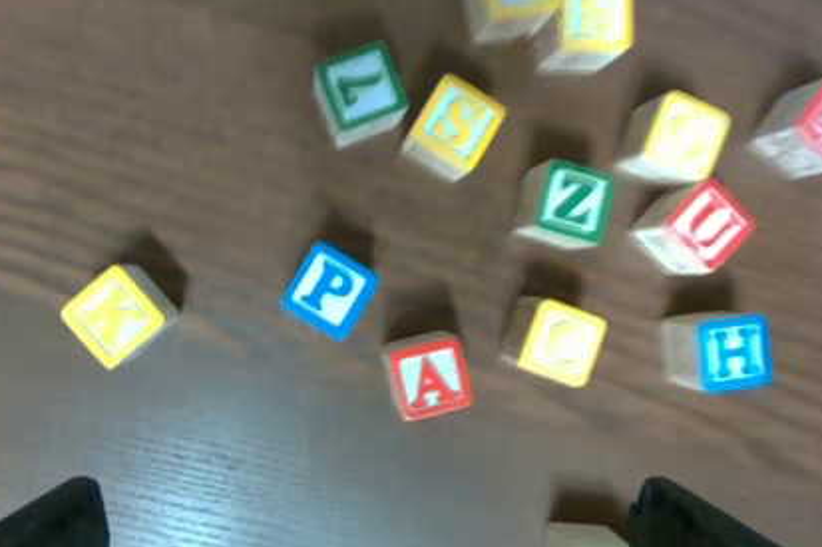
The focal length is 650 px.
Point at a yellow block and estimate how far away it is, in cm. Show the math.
Position in the image: (568, 333)
Edges: (550, 379), (574, 309)
Size in pixels = sqrt((574 - 550)^2 + (379 - 309)^2) = 74 px
Physical size: about 3.1 cm
Distance from the camera = focal length * physical size / size in pixels = 650 * 3.1 / 74 = 27.2 cm
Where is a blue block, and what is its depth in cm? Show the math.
Position in the image: (333, 285)
Edges: (299, 272), (363, 310)
Size in pixels = sqrt((363 - 299)^2 + (310 - 272)^2) = 74 px
Physical size: about 3.0 cm
Distance from the camera = focal length * physical size / size in pixels = 650 * 3.0 / 74 = 26.4 cm
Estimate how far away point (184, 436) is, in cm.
28.6
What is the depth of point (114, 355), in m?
0.254
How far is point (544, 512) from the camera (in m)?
0.300
